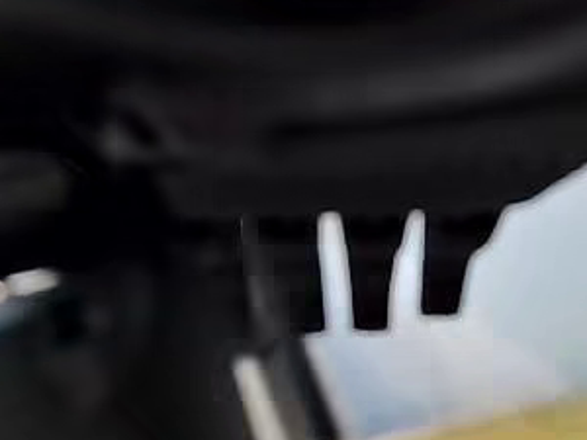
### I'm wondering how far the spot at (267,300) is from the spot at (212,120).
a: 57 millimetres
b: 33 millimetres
a

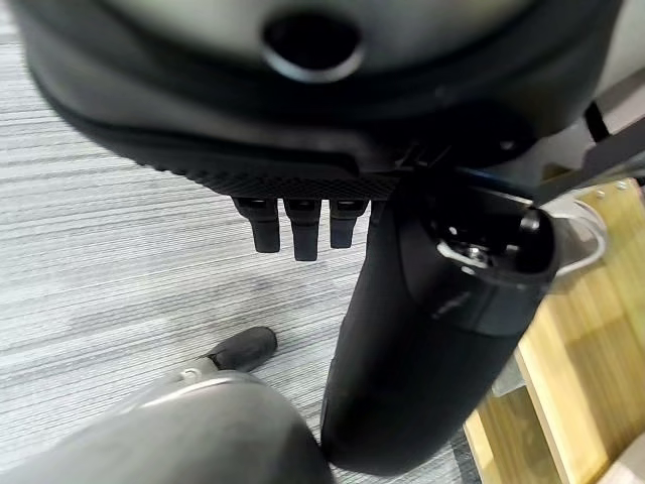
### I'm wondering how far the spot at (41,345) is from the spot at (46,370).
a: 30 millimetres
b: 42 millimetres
b

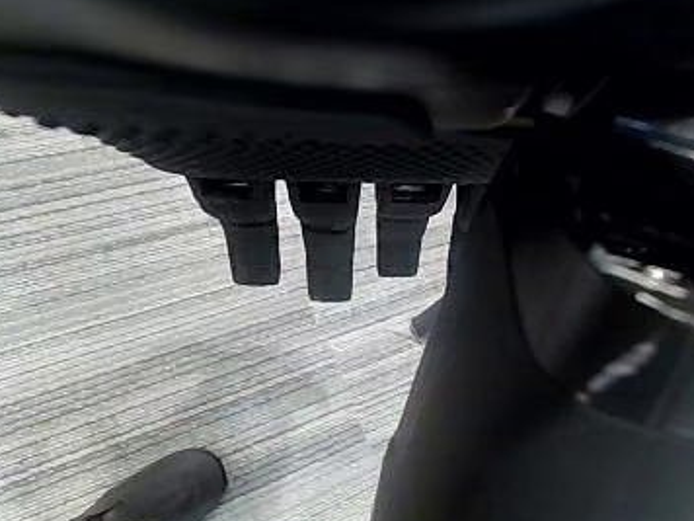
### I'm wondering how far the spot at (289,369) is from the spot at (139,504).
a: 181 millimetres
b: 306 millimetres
a

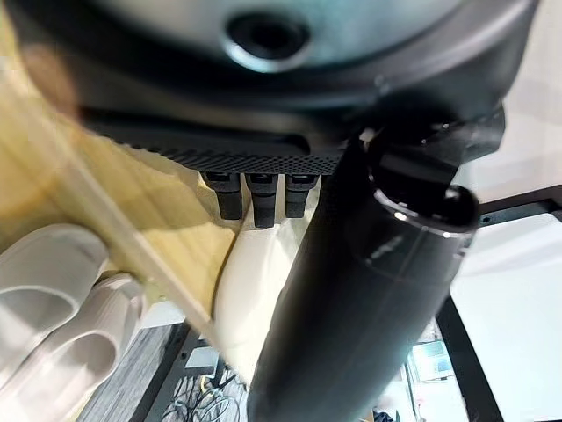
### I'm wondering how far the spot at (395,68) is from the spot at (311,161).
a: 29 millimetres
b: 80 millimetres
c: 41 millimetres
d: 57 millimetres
a

